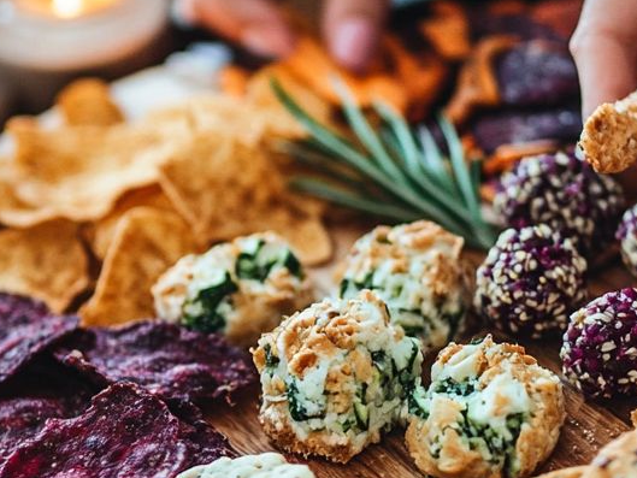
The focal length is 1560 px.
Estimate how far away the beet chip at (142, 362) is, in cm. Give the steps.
Opposite edges: (68, 334), (252, 384)
Actual size ≈ 6.0 cm
Size in the image = sqrt((252 - 68)^2 + (384 - 334)^2) = 191 px
Depth = focal length * actual size / size in the image = 1560 * 6.0 / 191 = 49.0 cm
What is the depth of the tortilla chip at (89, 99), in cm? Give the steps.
Opposite edges: (54, 108), (120, 108)
Actual size ≈ 2.6 cm
Size in the image = 120 - 54 = 66 px
Depth = focal length * actual size / size in the image = 1560 * 2.6 / 66 = 61.5 cm
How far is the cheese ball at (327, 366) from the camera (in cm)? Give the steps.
Opposite edges: (252, 359), (423, 359)
Actual size ≈ 5.0 cm
Size in the image = 423 - 252 = 171 px
Depth = focal length * actual size / size in the image = 1560 * 5.0 / 171 = 45.6 cm
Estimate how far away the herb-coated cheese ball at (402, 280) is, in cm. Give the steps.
Opposite edges: (354, 243), (465, 316)
Actual size ≈ 4.2 cm
Size in the image = sqrt((465 - 354)^2 + (316 - 243)^2) = 133 px
Depth = focal length * actual size / size in the image = 1560 * 4.2 / 133 = 49.3 cm
